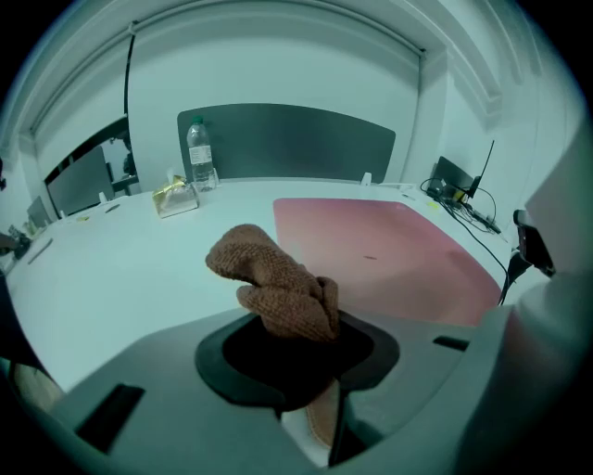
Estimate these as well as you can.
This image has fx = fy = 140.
Operator: How far does the camera sit from pixel (407,280), in millimetres?
Robot: 158 millimeters
Operator: How far back from the lens is the cloth at (277,288), in millimetres?
Robot: 62 millimeters
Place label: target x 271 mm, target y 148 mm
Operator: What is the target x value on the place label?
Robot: The target x value is 271 mm.
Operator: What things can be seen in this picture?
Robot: There is a brown cloth, a pink mat, a bottle, a white and gold box, a dark grey divider panel, and some black cables and devices on a white table.
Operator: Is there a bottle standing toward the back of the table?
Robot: Yes, a clear bottle with a label stands near the back of the table.
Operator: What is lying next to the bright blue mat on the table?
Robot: The mat is pink, not blue; a brown cloth is near it.
